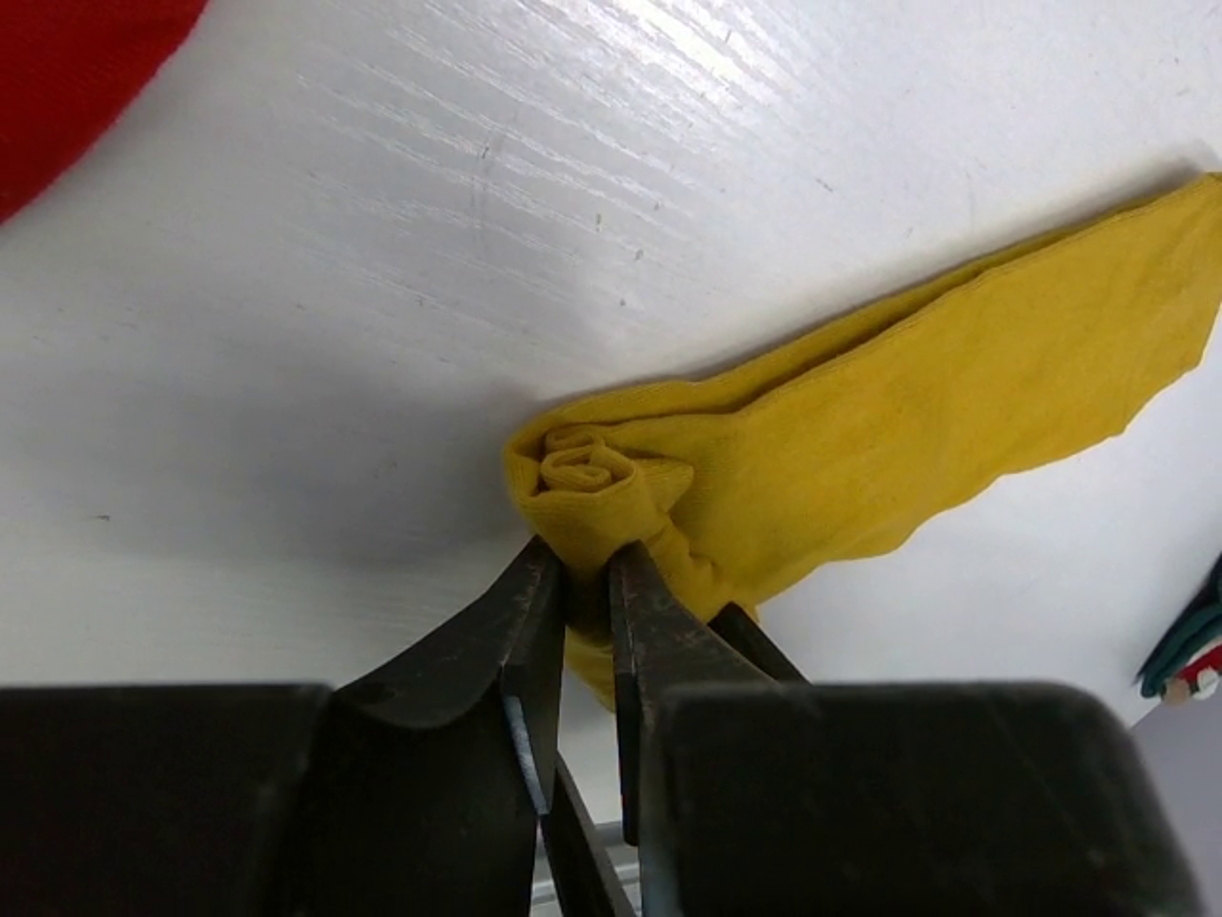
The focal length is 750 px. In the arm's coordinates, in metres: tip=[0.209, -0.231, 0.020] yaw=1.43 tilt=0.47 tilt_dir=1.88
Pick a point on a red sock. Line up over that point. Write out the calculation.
Red sock: at (79, 58)
Where the gripper would land: (587, 550)
Gap right in the picture: about -0.052 m
Gap up in the picture: about 0.093 m
Picture right, in the arm's axes = (cos(yaw), sin(yaw)) = (cos(1.43), sin(1.43)) = (0.140, 0.990)
Picture up, in the arm's axes = (-sin(yaw), cos(yaw)) = (-0.990, 0.140)
Move = gap right * picture right + gap up * picture up = -0.052 * (0.140, 0.990) + 0.093 * (-0.990, 0.140) = (-0.099, -0.038) m
Goal = tip + move = (0.209, -0.231) + (-0.099, -0.038) = (0.110, -0.269) m
Distance to move = sqrt((-0.099)^2 + (-0.038)^2) = 0.106 m
Lined up before the move (within 0.02 m)? 0.106 >= 0.02, so no
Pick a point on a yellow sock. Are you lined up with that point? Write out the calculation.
Yellow sock: at (808, 457)
Where the gripper would land: (587, 550)
Gap right in the picture: about 0.057 m
Gap up in the picture: about 0.001 m
Picture right, in the arm's axes = (cos(yaw), sin(yaw)) = (cos(1.43), sin(1.43)) = (0.140, 0.990)
Picture up, in the arm's axes = (-sin(yaw), cos(yaw)) = (-0.990, 0.140)
Move = gap right * picture right + gap up * picture up = 0.057 * (0.140, 0.990) + 0.001 * (-0.990, 0.140) = (0.007, 0.057) m
Goal = tip + move = (0.209, -0.231) + (0.007, 0.057) = (0.216, -0.174) m
Distance to move = sqrt(0.007^2 + 0.057^2) = 0.057 m
Lined up (within 0.02 m)? 0.057 >= 0.02, so no
